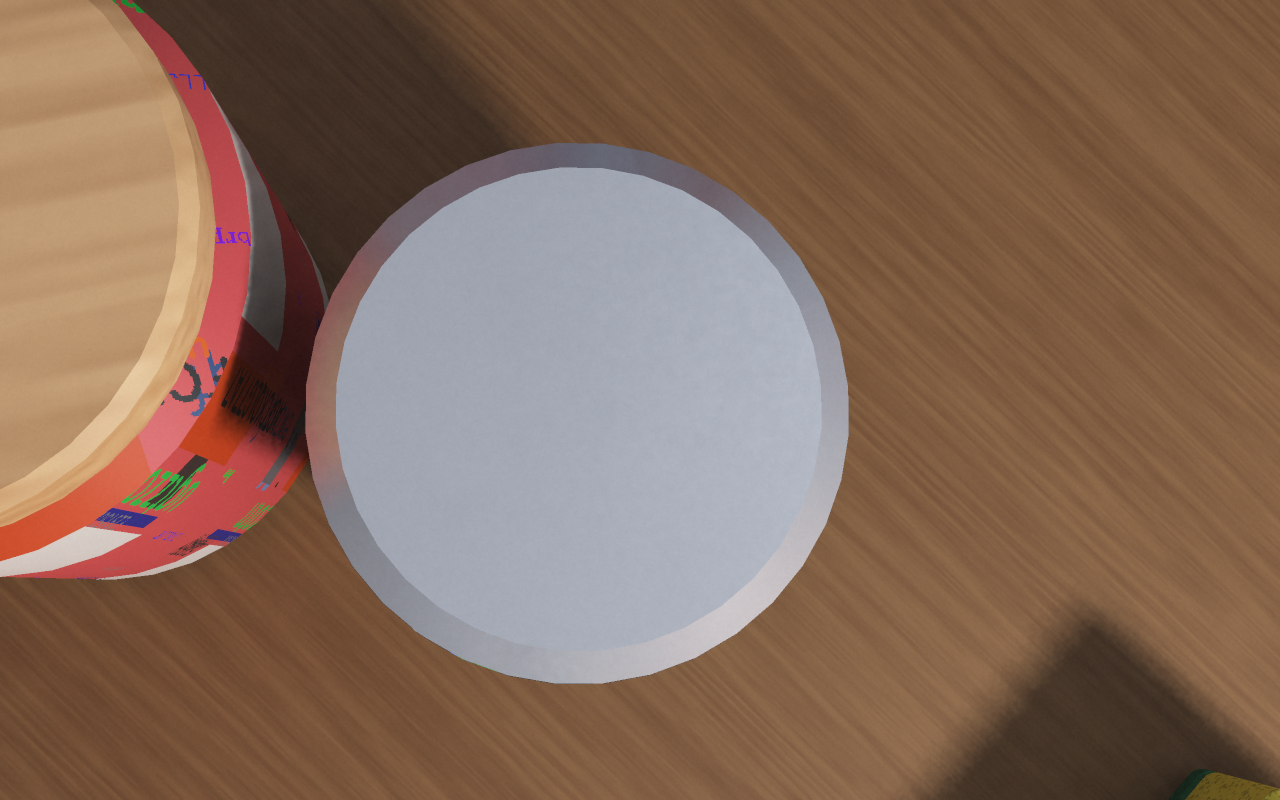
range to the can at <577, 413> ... 21.9 cm.
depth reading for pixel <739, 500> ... 21.9 cm.
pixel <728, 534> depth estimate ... 21.8 cm.
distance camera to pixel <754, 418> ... 22.0 cm.
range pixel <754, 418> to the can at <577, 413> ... 2.1 cm.
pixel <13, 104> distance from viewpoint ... 20.9 cm.
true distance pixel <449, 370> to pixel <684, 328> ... 2.9 cm.
